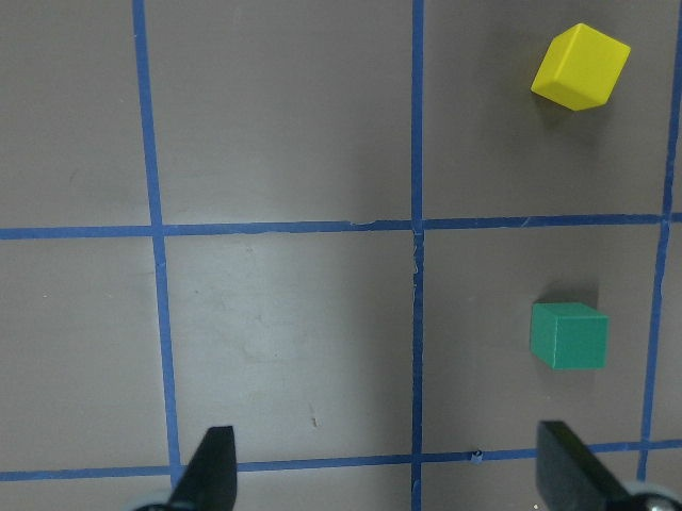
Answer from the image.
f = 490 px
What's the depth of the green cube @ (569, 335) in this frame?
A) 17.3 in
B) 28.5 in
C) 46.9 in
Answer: A
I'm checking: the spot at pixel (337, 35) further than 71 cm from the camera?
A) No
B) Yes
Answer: A
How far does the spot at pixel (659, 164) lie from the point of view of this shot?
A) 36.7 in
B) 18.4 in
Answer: B
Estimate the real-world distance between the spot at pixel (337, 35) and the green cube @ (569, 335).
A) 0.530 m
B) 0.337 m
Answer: B
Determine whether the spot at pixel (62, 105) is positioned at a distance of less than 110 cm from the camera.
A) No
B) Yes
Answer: B
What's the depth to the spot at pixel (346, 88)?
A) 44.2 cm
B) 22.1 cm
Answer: A
